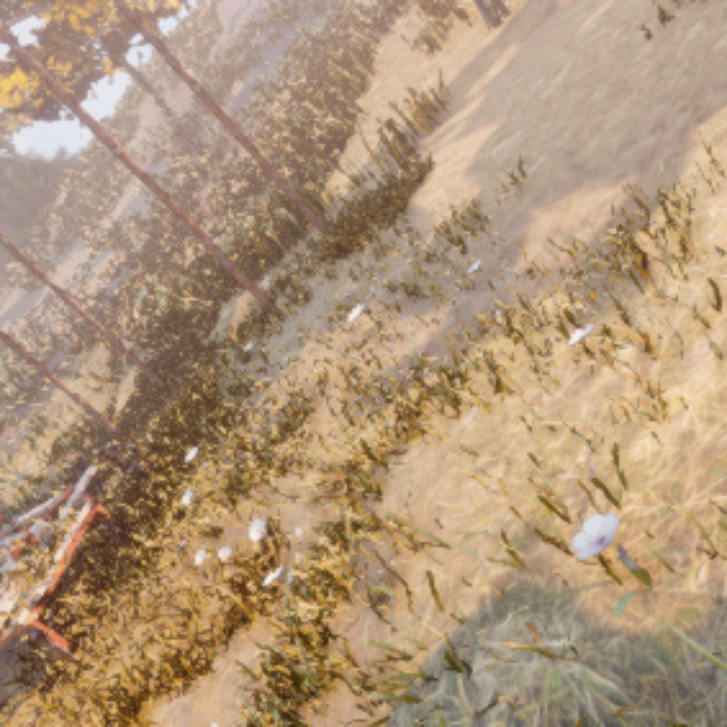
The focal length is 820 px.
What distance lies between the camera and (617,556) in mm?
3879

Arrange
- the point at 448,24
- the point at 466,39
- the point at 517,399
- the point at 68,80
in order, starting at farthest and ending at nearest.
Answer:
the point at 68,80 > the point at 448,24 > the point at 466,39 > the point at 517,399

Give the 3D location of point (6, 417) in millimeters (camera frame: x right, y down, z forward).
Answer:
(-14188, 2345, 36240)

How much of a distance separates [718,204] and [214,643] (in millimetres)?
6468

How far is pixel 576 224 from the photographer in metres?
9.28

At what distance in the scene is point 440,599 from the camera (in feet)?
16.1

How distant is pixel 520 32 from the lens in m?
21.6

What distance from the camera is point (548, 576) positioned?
13.7 ft

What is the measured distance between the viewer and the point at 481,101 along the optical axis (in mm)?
18813

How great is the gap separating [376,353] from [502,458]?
601 cm

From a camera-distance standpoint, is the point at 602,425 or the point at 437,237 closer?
the point at 602,425

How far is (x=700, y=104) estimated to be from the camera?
8708 millimetres

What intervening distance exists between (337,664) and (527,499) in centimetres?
170

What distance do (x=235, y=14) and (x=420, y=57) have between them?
39855mm

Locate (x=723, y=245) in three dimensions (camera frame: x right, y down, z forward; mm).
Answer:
(2616, -855, 5677)

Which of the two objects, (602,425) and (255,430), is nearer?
(602,425)

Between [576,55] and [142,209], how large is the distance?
130ft

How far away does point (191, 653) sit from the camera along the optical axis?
8.07 metres

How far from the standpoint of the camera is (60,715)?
376 inches

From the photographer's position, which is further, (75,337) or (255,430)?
(75,337)

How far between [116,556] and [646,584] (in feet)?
32.4

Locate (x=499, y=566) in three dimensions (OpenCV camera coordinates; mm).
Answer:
(810, 1186, 4656)

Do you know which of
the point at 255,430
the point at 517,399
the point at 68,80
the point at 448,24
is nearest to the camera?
the point at 517,399
